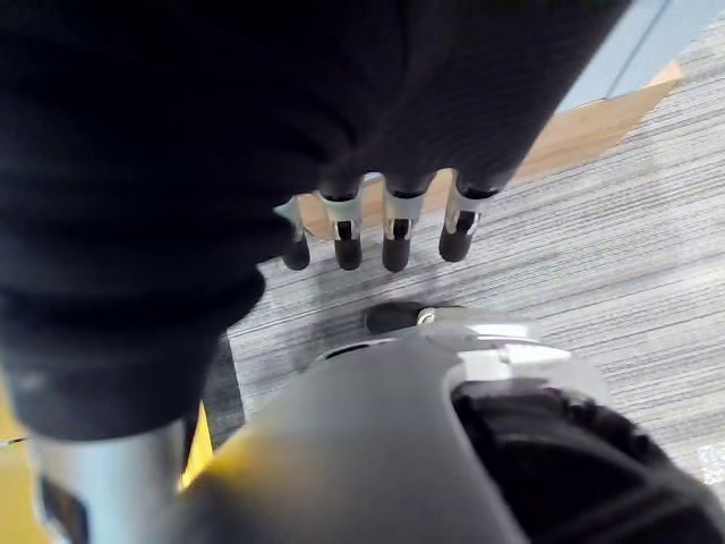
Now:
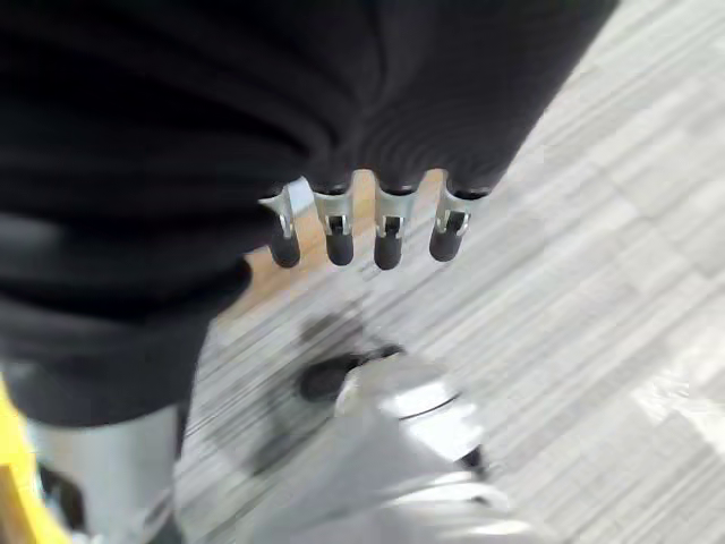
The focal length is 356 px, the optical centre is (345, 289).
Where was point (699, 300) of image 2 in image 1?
out of view
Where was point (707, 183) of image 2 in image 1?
out of view
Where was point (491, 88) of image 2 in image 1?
on the gripper
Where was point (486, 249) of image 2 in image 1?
[604, 252]
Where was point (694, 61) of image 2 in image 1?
out of view
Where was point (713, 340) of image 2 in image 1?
out of view
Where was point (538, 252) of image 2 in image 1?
[662, 273]
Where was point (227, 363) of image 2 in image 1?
[302, 278]
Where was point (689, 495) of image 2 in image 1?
out of view
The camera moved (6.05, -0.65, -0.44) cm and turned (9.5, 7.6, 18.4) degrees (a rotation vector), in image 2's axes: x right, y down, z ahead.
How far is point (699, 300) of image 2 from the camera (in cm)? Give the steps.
Same point in image 1: out of view, so can't triangulate
Estimated depth ≈ 60.7 cm
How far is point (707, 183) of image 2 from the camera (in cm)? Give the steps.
Same point in image 1: out of view, so can't triangulate
Estimated depth ≈ 64.6 cm
